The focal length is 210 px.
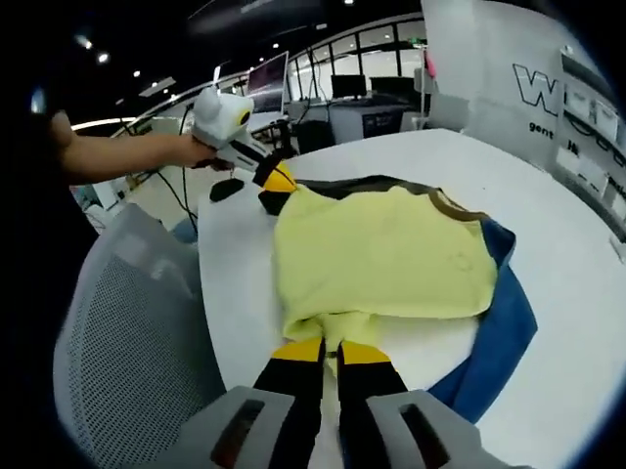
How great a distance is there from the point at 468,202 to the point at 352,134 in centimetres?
206.8

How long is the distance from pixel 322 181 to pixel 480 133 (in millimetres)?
1690

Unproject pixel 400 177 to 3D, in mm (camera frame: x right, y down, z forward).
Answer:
(172, -153, 431)

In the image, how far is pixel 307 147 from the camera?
2.545m

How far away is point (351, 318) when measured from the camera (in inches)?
6.84

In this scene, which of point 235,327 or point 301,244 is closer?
point 235,327

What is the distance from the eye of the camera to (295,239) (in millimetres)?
271

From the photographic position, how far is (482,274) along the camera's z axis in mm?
208

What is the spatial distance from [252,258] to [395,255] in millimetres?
203

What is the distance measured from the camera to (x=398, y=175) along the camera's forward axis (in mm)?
438

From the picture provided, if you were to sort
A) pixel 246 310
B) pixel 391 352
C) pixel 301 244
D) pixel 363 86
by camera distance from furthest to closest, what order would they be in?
1. pixel 363 86
2. pixel 301 244
3. pixel 246 310
4. pixel 391 352

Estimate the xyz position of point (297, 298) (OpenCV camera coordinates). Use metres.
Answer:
(-0.027, 0.055, 0.203)

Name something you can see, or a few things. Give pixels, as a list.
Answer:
- shirt [504,322]

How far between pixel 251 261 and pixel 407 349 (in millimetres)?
236

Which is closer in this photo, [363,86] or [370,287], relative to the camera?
[370,287]

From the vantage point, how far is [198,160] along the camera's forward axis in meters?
0.250

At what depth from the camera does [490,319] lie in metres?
0.161

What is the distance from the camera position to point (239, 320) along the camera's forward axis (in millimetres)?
220
